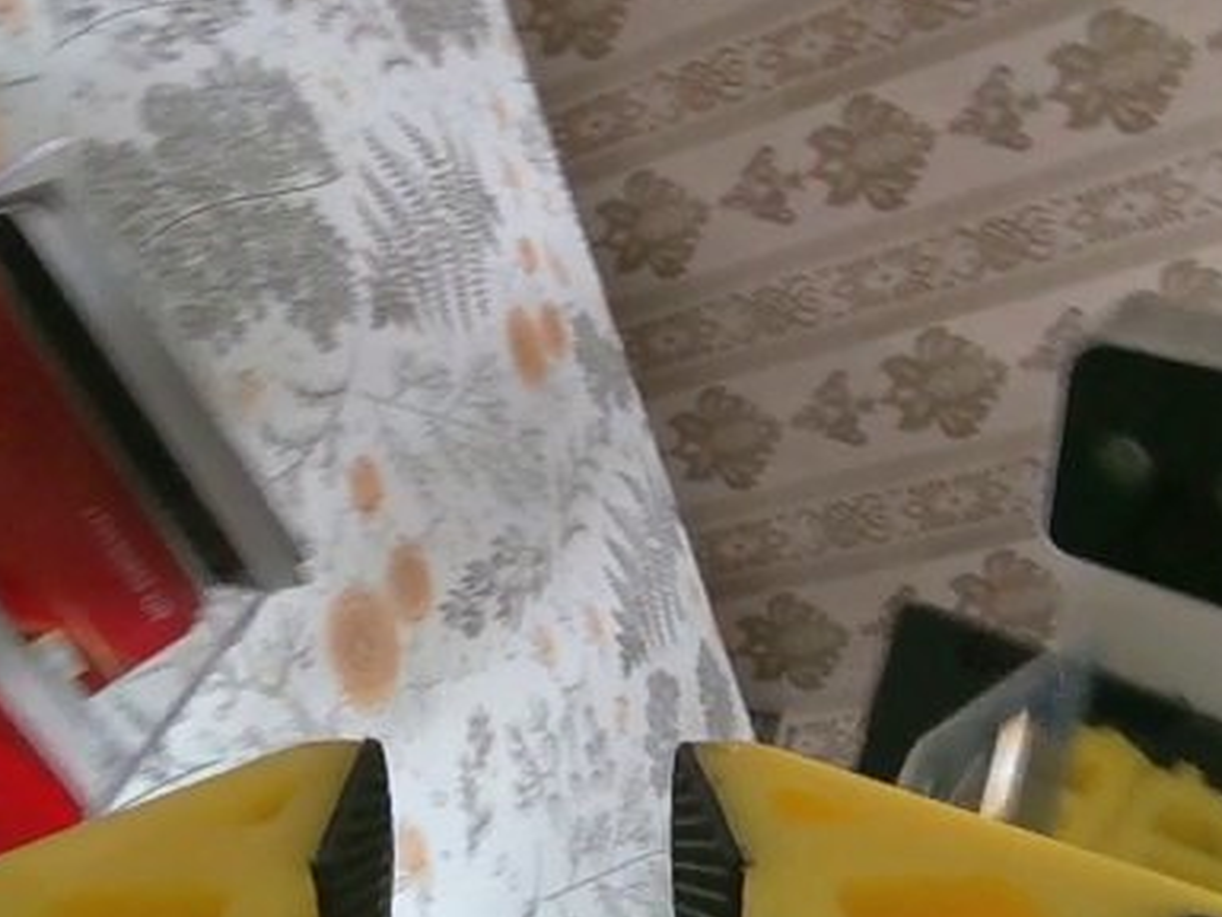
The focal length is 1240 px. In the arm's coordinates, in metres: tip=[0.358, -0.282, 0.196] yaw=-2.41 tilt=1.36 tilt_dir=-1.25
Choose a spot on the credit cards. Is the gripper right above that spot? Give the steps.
Credit cards: pixel (7, 453)
Where the gripper would land: left of the picture
Error right in the picture ≈ 0.033 m
Error up in the picture ≈ 0.090 m
Picture right, in the arm's axes = (cos(yaw), sin(yaw)) = (cos(-2.41), sin(-2.41)) = (-0.744, -0.668)
Picture up, in the arm's axes = (-sin(yaw), cos(yaw)) = (0.668, -0.744)
Move = error right × picture right + error up × picture up = 0.033 × (-0.744, -0.668) + 0.090 × (0.668, -0.744) = (0.036, -0.089) m
Goal = tip + move = (0.358, -0.282) + (0.036, -0.089) = (0.394, -0.371) m
Distance to move = √(0.036² + (-0.089)²) = 0.096 m
Lined up (within 0.02 m)? 0.096 ≥ 0.02, so no
